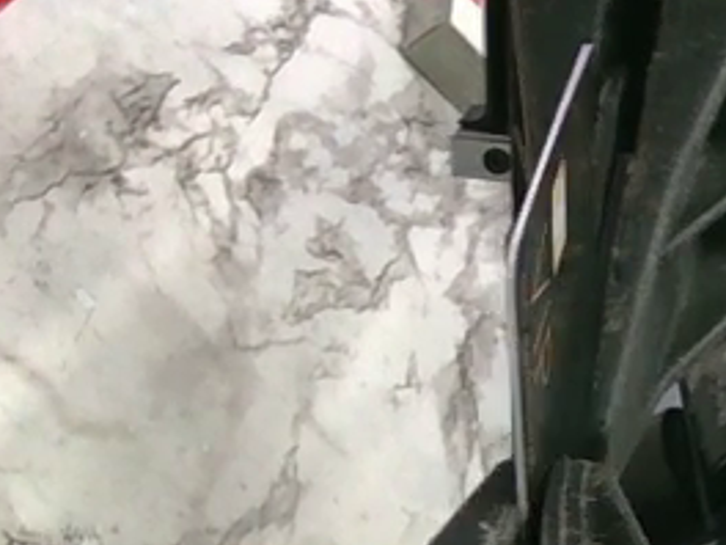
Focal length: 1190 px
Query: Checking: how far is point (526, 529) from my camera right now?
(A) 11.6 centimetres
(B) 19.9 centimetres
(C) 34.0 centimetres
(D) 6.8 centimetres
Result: A
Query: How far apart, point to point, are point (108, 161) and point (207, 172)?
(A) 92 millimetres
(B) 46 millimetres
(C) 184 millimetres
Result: B
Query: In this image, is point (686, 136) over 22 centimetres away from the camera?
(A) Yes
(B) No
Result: B
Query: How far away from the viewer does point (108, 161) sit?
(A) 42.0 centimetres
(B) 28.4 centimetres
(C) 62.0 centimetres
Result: A
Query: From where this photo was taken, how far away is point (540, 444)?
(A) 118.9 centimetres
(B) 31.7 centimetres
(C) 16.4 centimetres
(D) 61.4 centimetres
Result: C
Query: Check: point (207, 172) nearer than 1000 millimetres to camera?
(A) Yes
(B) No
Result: A
